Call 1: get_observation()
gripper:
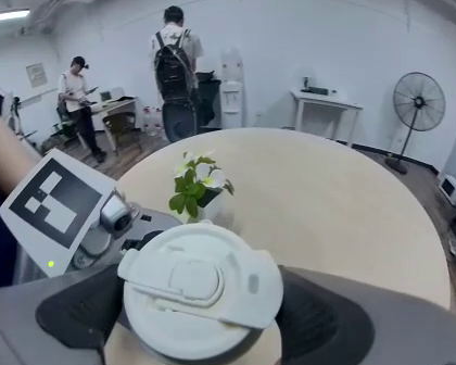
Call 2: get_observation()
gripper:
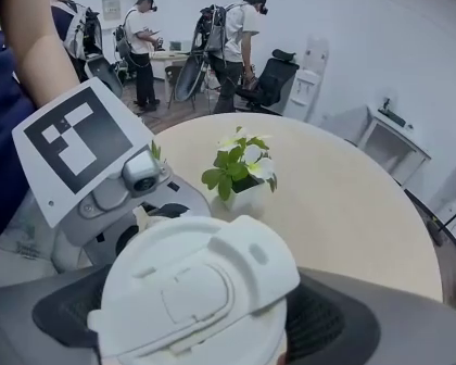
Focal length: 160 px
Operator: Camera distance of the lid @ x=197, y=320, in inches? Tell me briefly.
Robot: Close to 2.0 inches.
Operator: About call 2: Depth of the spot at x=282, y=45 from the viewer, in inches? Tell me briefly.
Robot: Somewhere near 71.9 inches.
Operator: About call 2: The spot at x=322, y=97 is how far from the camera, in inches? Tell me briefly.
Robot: Roughly 76.9 inches from the viewpoint.
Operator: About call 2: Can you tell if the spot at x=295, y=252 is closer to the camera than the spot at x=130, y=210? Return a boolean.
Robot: false
